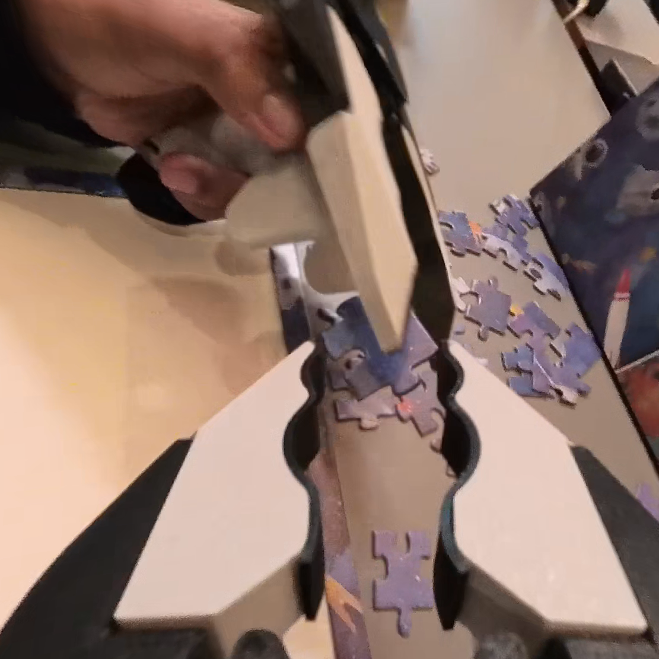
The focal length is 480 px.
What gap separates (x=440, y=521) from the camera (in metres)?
0.21

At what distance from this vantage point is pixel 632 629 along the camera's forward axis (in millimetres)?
53

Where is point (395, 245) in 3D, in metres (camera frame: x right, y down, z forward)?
(0.021, -0.023, 0.139)

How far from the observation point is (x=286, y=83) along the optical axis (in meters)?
0.16

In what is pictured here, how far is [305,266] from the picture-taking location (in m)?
0.21

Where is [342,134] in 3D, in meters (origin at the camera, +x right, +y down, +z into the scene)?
(0.006, -0.052, 0.138)

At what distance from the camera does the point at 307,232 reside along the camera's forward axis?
15.1cm

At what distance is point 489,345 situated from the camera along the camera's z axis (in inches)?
10.79

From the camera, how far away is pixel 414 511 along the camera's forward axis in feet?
0.69

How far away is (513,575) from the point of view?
0.202 feet

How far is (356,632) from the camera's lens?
0.18 metres
